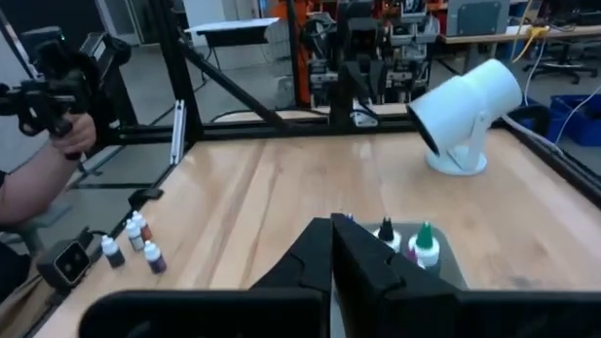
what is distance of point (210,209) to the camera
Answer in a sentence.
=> Its depth is about 53.7cm.
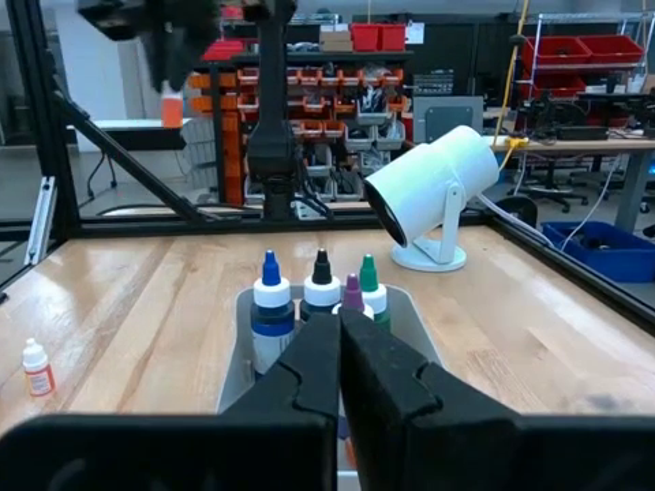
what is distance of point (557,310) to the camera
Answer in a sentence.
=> Its depth is about 50.7cm.
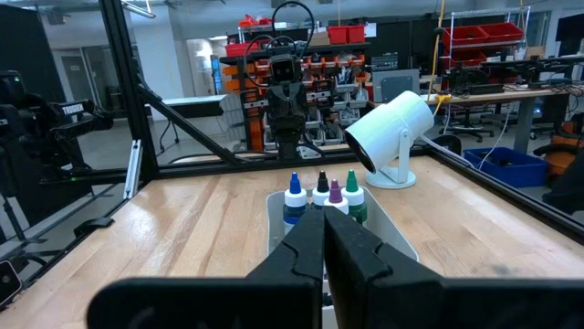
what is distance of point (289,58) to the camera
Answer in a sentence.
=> Its depth is about 57.7cm.
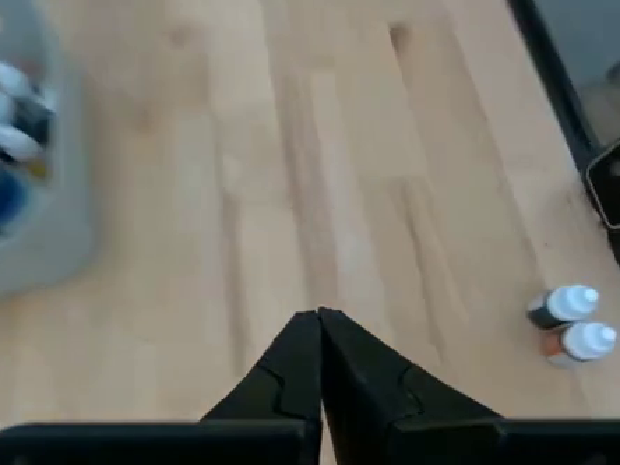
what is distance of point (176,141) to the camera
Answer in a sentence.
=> Its depth is about 33.5cm.
